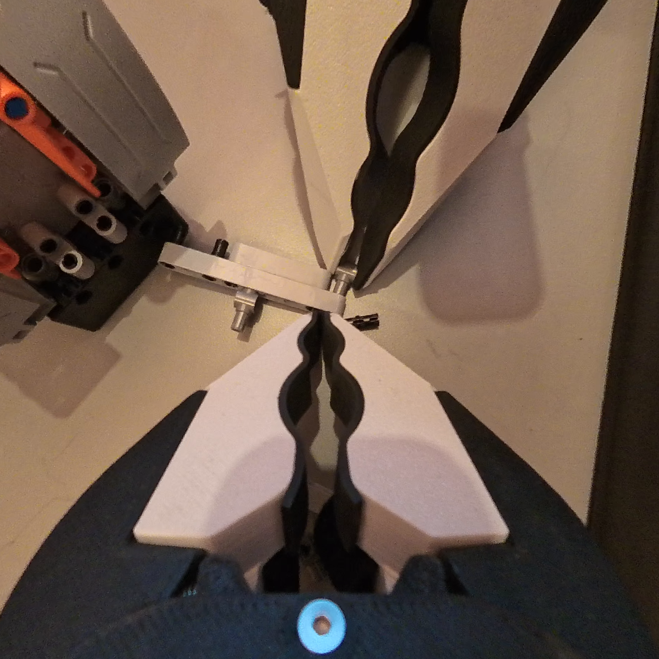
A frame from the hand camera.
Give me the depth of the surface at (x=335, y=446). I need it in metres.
Roughly 0.146m.
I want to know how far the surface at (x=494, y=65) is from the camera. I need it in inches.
Roughly 4.2in.
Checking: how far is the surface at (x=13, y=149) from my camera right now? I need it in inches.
Roughly 4.0in.
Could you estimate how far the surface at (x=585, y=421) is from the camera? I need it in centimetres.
Roughly 14.8cm.
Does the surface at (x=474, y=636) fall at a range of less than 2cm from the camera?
No.
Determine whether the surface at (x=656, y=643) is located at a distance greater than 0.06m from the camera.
Yes.
